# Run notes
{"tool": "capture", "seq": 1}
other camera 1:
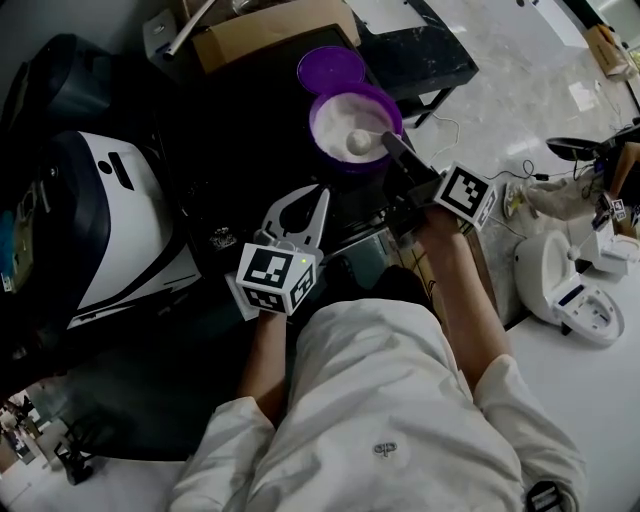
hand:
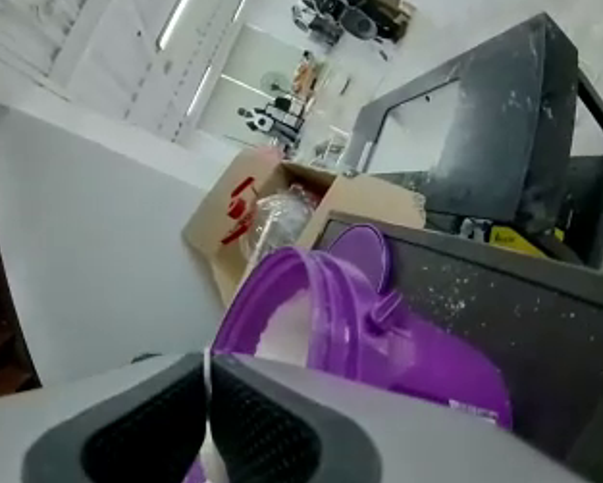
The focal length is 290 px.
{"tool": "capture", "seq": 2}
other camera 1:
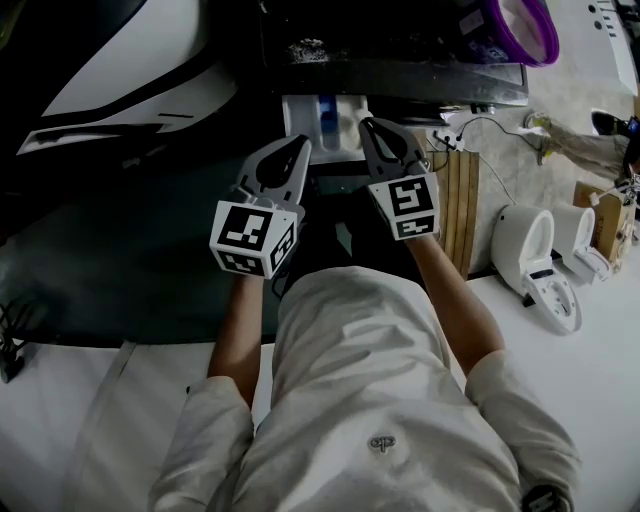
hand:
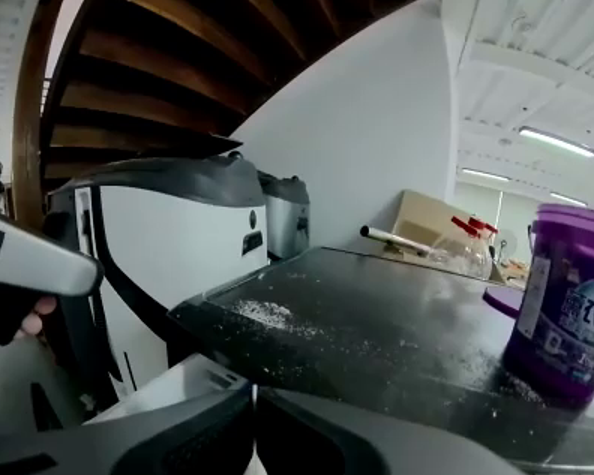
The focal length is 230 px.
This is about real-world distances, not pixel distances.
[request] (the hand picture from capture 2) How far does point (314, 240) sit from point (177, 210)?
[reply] 1.30 meters.
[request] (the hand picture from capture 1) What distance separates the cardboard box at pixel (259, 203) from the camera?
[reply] 0.83 meters.
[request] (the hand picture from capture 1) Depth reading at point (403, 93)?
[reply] 1.11 meters.
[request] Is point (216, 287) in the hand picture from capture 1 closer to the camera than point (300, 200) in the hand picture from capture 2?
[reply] No.
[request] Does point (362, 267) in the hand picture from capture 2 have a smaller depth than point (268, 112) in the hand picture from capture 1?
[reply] Yes.
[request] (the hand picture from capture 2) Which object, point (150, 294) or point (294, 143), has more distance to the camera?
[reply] Point (294, 143).
